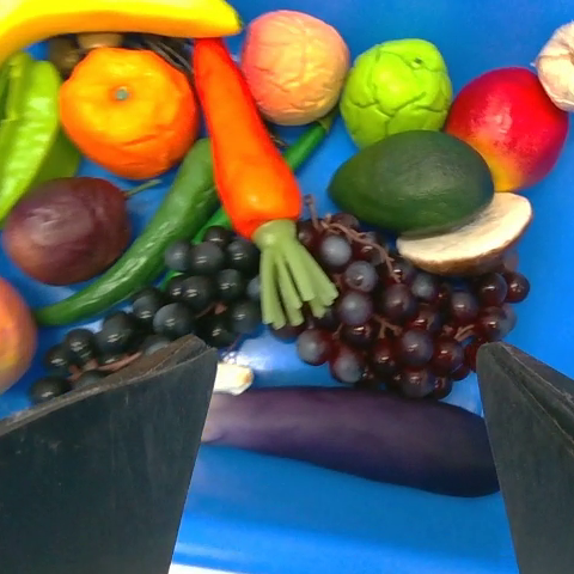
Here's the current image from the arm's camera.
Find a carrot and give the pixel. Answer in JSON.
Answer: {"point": [238, 132]}
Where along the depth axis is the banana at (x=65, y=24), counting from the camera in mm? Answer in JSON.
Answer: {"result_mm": 269}
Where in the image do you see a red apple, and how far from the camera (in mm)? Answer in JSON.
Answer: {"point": [506, 121], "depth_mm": 288}
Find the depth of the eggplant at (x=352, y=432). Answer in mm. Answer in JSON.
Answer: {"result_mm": 268}
